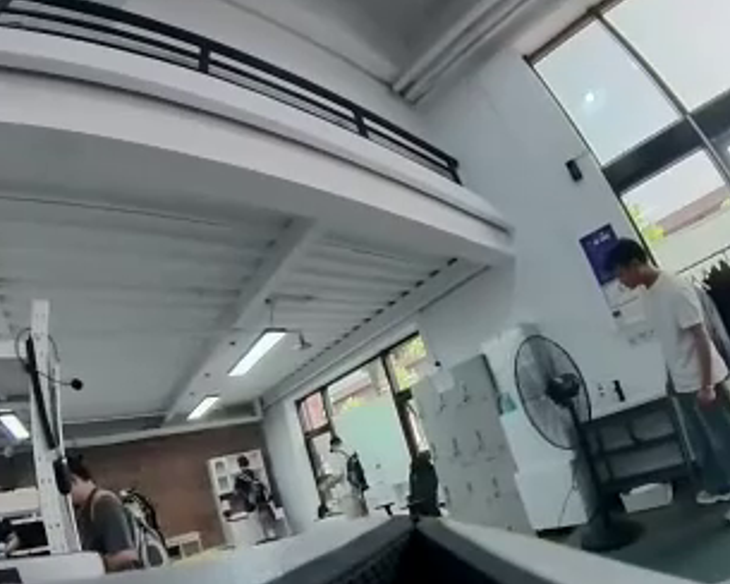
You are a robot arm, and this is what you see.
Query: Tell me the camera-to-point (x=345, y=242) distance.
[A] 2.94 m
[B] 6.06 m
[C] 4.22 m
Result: A
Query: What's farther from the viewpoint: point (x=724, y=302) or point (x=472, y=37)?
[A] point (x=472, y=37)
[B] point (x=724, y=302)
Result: A
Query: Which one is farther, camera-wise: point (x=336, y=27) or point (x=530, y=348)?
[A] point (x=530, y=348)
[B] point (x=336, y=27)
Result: B
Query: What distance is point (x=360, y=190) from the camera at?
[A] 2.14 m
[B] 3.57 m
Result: A
